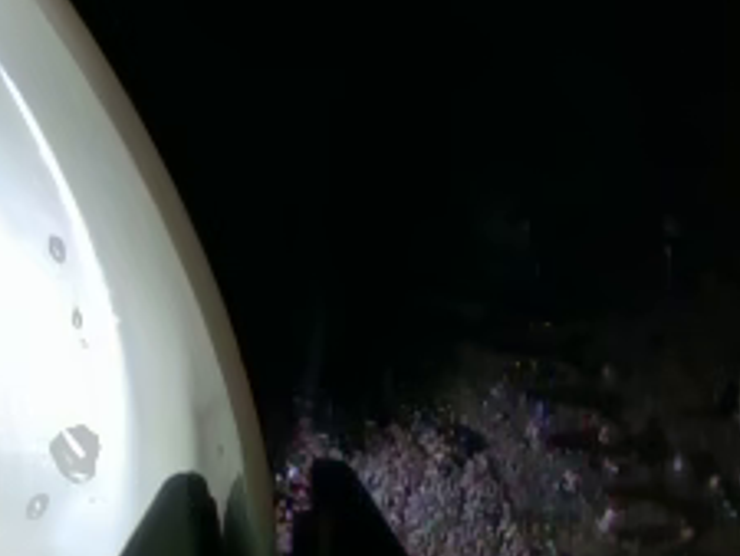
Query: Depth to pixel 175,531, please. (Unit: inches)
Result: 3.2 inches
Query: Report the point-to-point distance between pixel 175,531 and pixel 123,383. (Unit: inches)
Result: 1.0 inches
Query: What is the direct line distance between pixel 435,505 and pixel 21,136? (Unit: inches)
Result: 2.2 inches
Query: what is distance of pixel 241,327 to the camera
(Unit: inches)
Result: 4.0 inches
Query: Which object, pixel 435,505 or pixel 21,136, has more distance to the camera?
Result: Pixel 435,505
Query: How far is pixel 143,212 located from pixel 241,327? (Unit: inches)
Result: 0.6 inches
